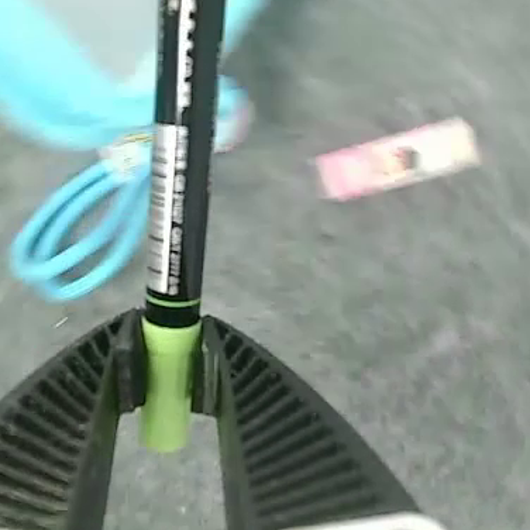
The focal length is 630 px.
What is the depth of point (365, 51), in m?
0.247
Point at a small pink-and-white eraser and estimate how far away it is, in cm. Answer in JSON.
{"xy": [439, 148], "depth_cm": 23.6}
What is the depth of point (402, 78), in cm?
25.0
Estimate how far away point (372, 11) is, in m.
0.247
